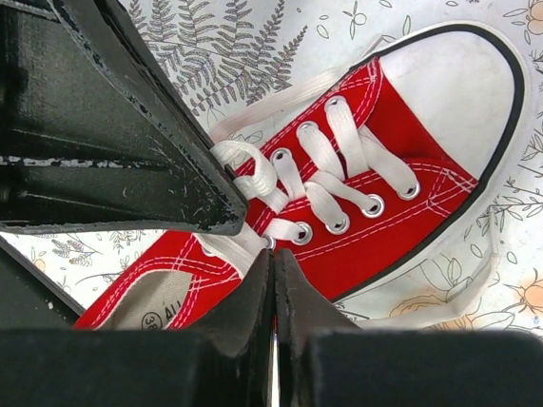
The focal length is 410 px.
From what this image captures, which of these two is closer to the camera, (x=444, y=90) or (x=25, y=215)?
(x=25, y=215)

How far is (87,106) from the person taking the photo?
115mm

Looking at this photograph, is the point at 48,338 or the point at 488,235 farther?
the point at 488,235

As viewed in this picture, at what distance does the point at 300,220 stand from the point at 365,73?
0.226 ft

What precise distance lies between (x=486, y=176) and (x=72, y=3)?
153 millimetres

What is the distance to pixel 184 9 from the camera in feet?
0.85

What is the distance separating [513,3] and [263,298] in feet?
0.65

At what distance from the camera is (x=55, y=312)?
27.6 cm

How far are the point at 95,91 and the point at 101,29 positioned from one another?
0.056ft

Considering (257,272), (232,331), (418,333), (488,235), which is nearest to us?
(418,333)

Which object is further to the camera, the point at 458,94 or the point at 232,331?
the point at 458,94

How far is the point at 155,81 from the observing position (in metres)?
0.12

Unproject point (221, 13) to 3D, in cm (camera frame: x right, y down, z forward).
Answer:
(-3.1, -11.5, 25.1)

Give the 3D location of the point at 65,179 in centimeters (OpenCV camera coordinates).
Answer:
(-6.3, -0.7, 12.7)

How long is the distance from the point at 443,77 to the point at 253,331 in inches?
5.26

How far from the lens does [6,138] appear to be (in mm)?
111

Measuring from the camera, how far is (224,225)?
145 millimetres

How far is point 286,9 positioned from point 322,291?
16.1 cm

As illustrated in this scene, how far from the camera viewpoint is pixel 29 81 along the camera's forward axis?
0.11 meters

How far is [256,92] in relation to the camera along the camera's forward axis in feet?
0.78

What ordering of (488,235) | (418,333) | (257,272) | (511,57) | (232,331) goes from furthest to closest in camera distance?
(488,235), (511,57), (257,272), (232,331), (418,333)

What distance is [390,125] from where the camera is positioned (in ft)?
0.56

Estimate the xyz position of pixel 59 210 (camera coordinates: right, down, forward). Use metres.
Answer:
(-0.065, 0.002, 0.127)
